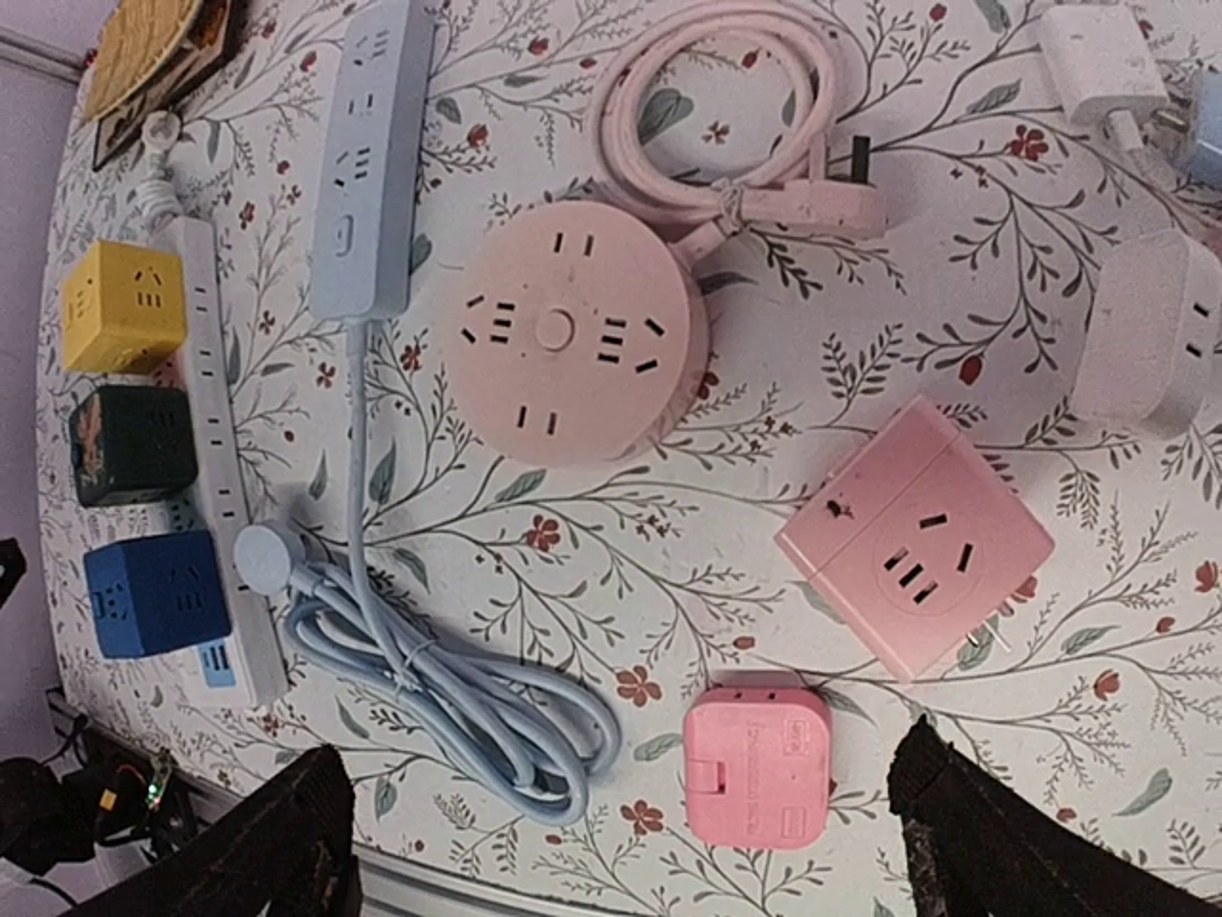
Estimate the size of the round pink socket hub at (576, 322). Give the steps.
Physical size ≈ 9.6 cm
Endpoints: (576, 203), (576, 463)
Apparent size = 463 − 203 = 260 px
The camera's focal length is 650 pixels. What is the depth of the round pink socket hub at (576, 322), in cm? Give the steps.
Distance = focal length × physical size / apparent size = 650 × 9.6 / 260 = 24.0 cm
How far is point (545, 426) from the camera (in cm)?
23.4
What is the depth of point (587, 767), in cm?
25.5
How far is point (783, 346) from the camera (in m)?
0.232
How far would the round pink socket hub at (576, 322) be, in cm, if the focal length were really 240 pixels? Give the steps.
Distance = focal length × physical size / apparent size = 240 × 9.6 / 260 = 8.9 cm
